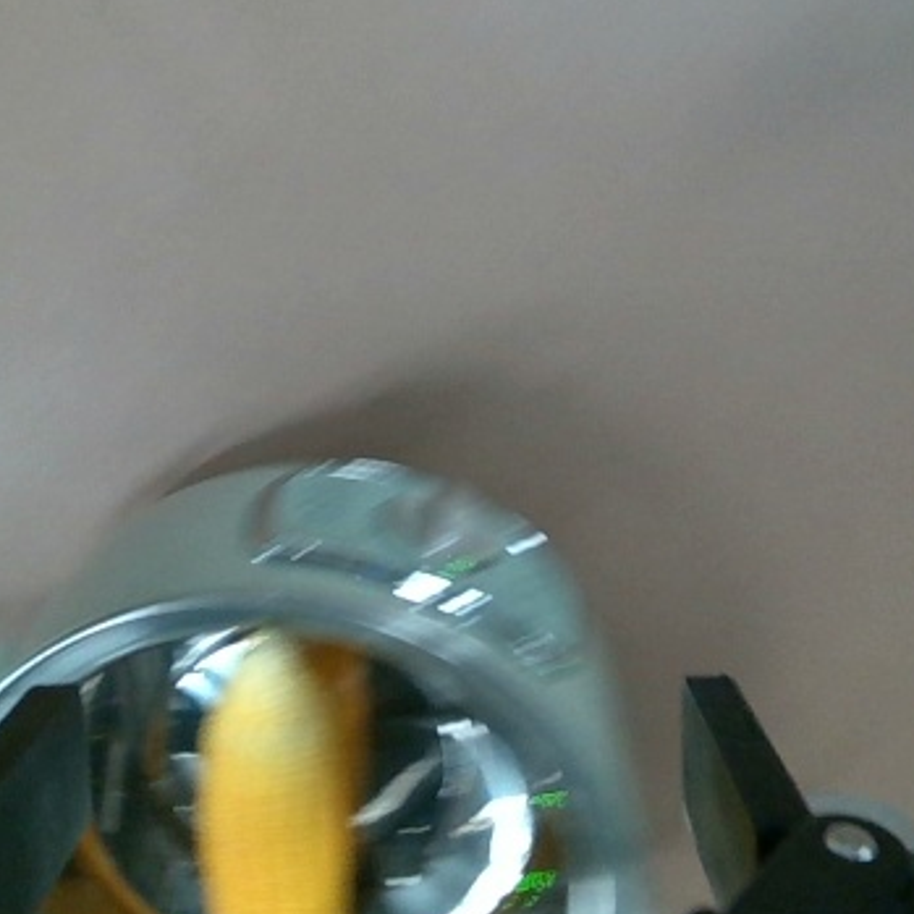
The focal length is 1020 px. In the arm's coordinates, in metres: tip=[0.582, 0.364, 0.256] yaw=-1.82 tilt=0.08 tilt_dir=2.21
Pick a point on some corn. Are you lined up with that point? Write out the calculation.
Corn: pixel (281, 805)
Going straight down, the gripper lands at: (454, 361)
Offset right in the image ≈ -0.047 m
Offset up in the image ≈ -0.106 m
Image right, in the arm's axes = (cos(yaw), sin(yaw)) = (cos(-1.82), sin(-1.82)) = (-0.247, -0.969)
Image up, in the arm's axes = (-sin(yaw), cos(yaw)) = (0.969, -0.247)
Move = offset right · image right + offset up · image up = -0.047 · (-0.247, -0.969) + (-0.106) · (0.969, -0.247) = (-0.091, 0.072) m
New position = tip + move = (0.582, 0.364) + (-0.091, 0.072) = (0.491, 0.436) m
Distance to move = √((-0.091)² + 0.072²) = 0.116 m
Lined up (within 0.02 m)? 0.116 ≥ 0.02, so no
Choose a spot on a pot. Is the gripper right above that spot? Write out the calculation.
Pot: pixel (477, 595)
Going straight down, the gripper lands at: (454, 361)
Offset right in the image ≈ 0.011 m
Offset up in the image ≈ -0.051 m
Image right, in the arm's axes = (cos(yaw), sin(yaw)) = (cos(-1.82), sin(-1.82)) = (-0.247, -0.969)
Image up, in the arm's axes = (-sin(yaw), cos(yaw)) = (0.969, -0.247)
Move = offset right · image right + offset up · image up = 0.011 · (-0.247, -0.969) + (-0.051) · (0.969, -0.247) = (-0.052, 0.002) m
New position = tip + move = (0.582, 0.364) + (-0.052, 0.002) = (0.530, 0.366) m
Distance to move = √((-0.052)² + 0.002²) = 0.052 m
Lined up (within 0.02 m)? 0.052 ≥ 0.02, so no
